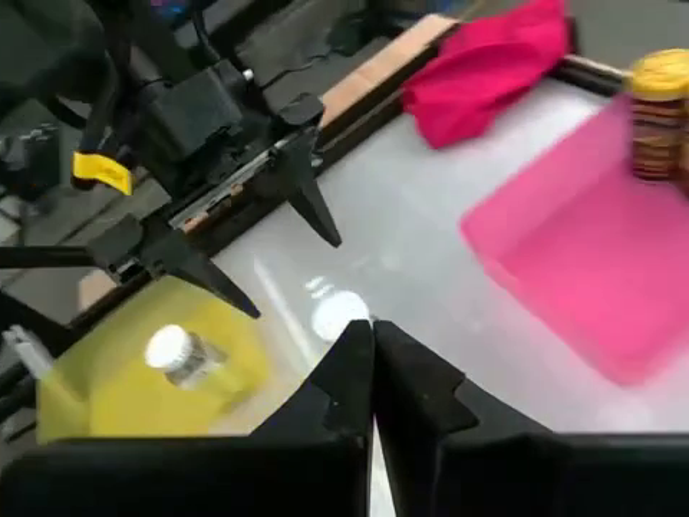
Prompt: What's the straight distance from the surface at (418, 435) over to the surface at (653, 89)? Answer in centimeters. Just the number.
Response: 40.3

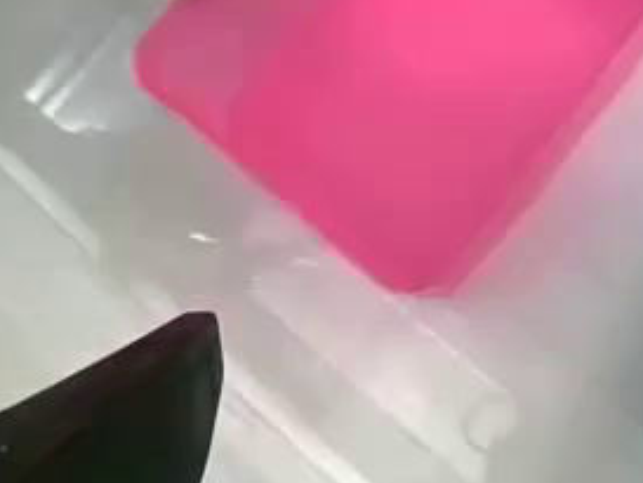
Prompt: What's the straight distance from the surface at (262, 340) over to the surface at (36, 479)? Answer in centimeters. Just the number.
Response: 31.6

